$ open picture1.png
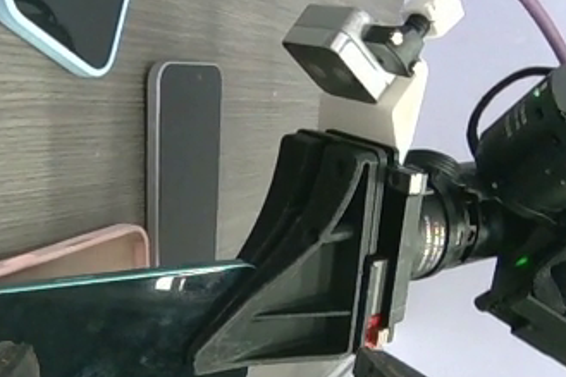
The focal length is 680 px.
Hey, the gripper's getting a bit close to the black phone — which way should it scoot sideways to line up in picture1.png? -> left
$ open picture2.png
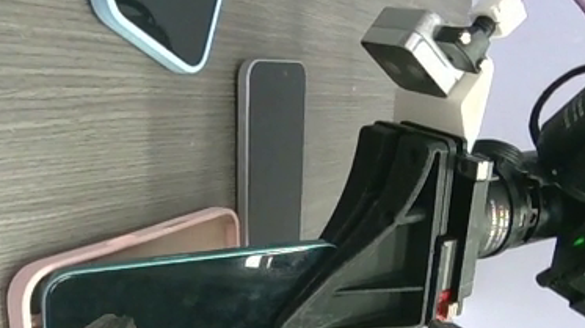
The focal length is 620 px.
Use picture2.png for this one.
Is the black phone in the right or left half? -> left
